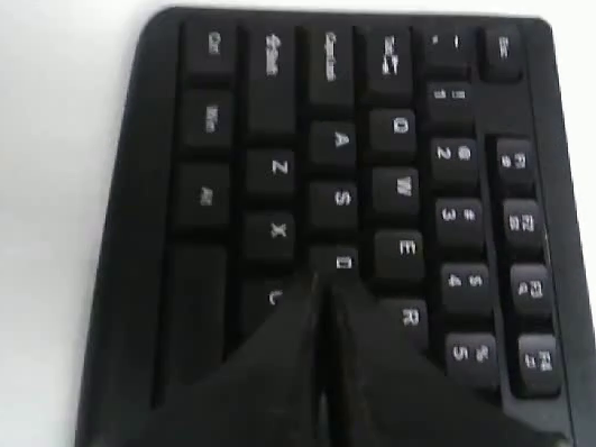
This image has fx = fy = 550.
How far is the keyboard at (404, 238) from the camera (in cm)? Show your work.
True span ≈ 14.3 cm
Endpoints: (106, 225), (579, 246)
Span in pixels = √((579 - 106)² + (246 - 225)²) = 473 px
Distance from the camera = focal length · true span / span in pixels = 550 · 14.3 / 473 = 16.6 cm
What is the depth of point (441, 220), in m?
0.165
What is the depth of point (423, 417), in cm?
6.1
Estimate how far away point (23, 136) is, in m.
0.182
